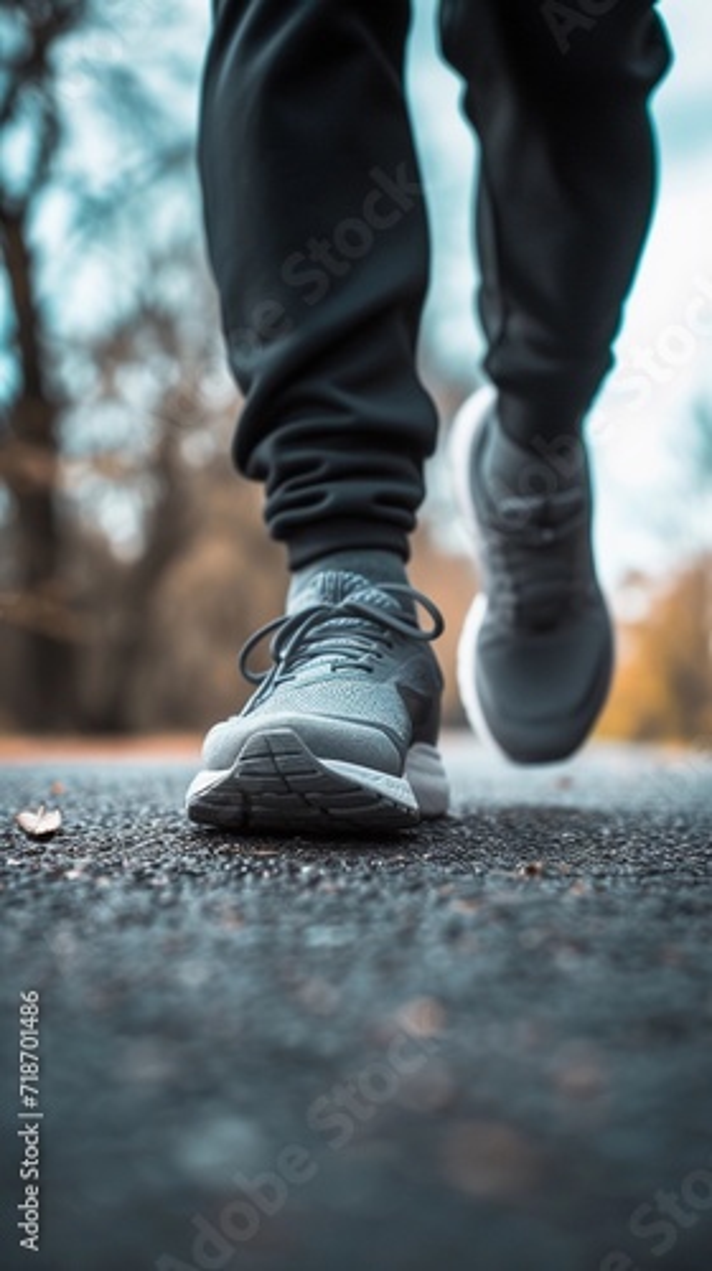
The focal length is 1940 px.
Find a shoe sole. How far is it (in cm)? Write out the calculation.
Pixel: (481, 603)
Opposite edges: (458, 413), (527, 763)
Size in the image = √((527 - 458)² + (763 - 413)²) = 357 px
True size ≈ 22.0 cm
Distance from the camera = focal length · true size / size in the image = 1940 · 22.0 / 357 = 119.6 cm
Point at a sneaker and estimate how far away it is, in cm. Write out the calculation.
Pixel: (530, 596)
Opposite edges: (492, 390), (547, 761)
Size in the image = √((547 - 492)² + (761 - 390)²) = 375 px
True size ≈ 22.0 cm
Distance from the camera = focal length · true size / size in the image = 1940 · 22.0 / 375 = 113.8 cm
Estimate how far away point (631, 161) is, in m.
0.942
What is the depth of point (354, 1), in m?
0.882
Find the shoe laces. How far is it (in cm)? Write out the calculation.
Pixel: (339, 634)
Opposite edges: (240, 659), (438, 611)
Size in the image = √((438 - 240)² + (659 - 611)²) = 204 px
True size ≈ 8.9 cm
Distance from the camera = focal length · true size / size in the image = 1940 · 8.9 / 204 = 84.6 cm
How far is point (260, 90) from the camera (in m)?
0.866
